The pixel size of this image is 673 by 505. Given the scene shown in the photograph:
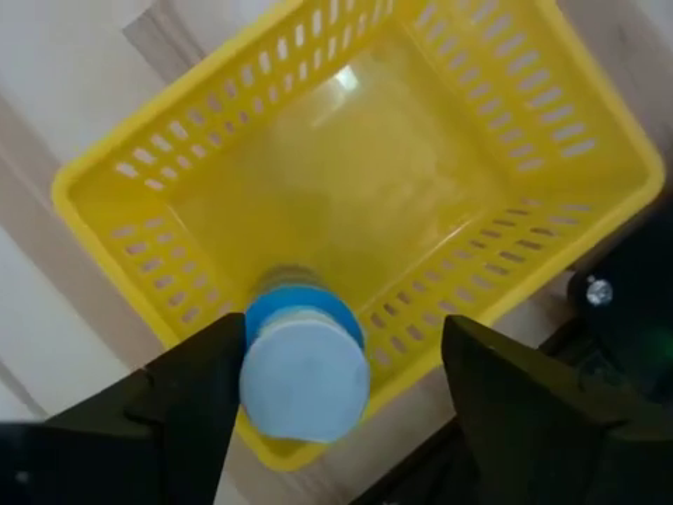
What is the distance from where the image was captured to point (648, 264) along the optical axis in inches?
7.23

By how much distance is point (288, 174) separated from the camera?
0.614 feet

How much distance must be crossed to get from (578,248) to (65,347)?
0.640 feet

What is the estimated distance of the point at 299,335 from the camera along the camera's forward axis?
0.09 meters

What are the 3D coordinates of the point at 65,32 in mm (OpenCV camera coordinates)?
(-109, -88, 174)

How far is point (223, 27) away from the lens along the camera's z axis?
0.18m

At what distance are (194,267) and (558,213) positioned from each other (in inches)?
5.22

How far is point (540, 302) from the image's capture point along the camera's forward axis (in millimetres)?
207

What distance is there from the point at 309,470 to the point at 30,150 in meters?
0.18

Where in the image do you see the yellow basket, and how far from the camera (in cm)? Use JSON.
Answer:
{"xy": [361, 183], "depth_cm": 19.1}

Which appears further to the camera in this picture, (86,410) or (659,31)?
(659,31)

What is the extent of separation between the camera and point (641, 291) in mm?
183

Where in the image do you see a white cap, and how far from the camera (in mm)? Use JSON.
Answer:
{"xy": [303, 378], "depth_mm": 92}

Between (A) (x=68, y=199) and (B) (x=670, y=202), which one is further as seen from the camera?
(B) (x=670, y=202)

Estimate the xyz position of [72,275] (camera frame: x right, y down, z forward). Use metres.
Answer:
(-0.110, 0.010, 0.181)

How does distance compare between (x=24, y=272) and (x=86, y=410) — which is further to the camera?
(x=24, y=272)

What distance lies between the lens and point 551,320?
20.8cm

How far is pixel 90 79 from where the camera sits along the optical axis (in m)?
0.18
